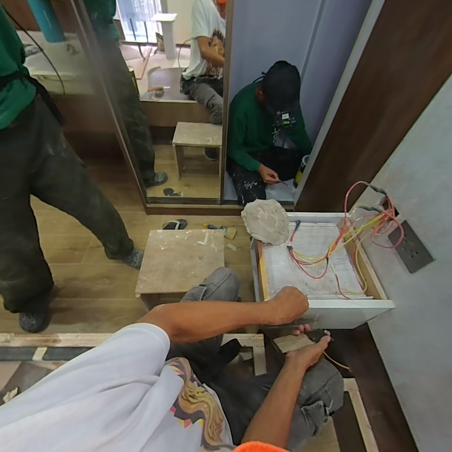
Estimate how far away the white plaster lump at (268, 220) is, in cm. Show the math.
Edge pixels: (241, 218), (288, 218)
Real size ~ 16.7 cm
Size in pixels = 288 - 241 = 47 px
Focal length ~ 210 px
Depth = focal length * real size / size in pixels = 210 * 16.7 / 47 = 74.6 cm
